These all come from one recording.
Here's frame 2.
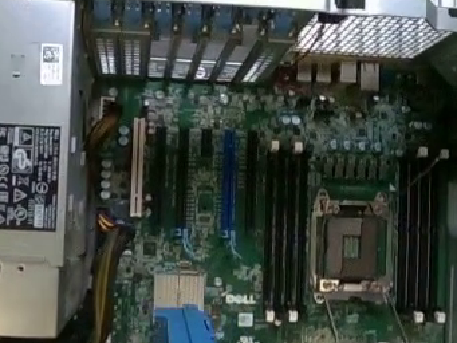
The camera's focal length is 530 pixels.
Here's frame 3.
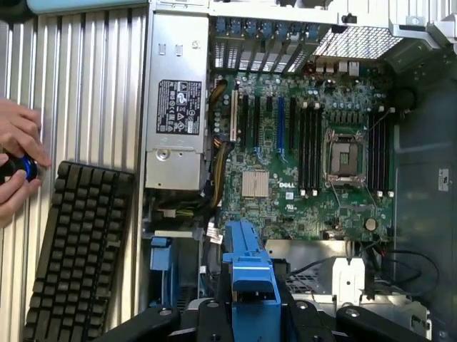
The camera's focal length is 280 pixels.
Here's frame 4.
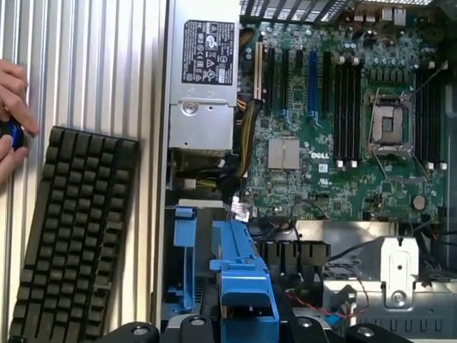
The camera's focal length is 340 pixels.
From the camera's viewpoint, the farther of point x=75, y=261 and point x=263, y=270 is point x=75, y=261.
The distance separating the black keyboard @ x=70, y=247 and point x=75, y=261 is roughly twenty-one millimetres.
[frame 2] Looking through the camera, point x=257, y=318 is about four hundred seventy-two millimetres away.
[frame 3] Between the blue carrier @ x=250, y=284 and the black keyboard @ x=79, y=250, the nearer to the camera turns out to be the blue carrier.
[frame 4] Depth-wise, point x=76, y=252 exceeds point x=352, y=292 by seventy millimetres.
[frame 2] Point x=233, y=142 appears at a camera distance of four hundred eighty millimetres.
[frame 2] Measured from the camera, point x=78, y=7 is three hundred thirty-two millimetres away.
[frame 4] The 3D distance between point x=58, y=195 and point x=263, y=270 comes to four hundred eight millimetres.
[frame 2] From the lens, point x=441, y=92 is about five hundred twenty-three millimetres away.
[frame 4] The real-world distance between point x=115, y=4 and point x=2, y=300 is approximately four hundred sixty-five millimetres.
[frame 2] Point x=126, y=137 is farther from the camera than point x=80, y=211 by ninety-one millimetres.
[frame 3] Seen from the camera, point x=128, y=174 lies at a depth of four hundred sixty-nine millimetres.
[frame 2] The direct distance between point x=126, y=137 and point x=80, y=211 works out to one hundred nine millimetres.
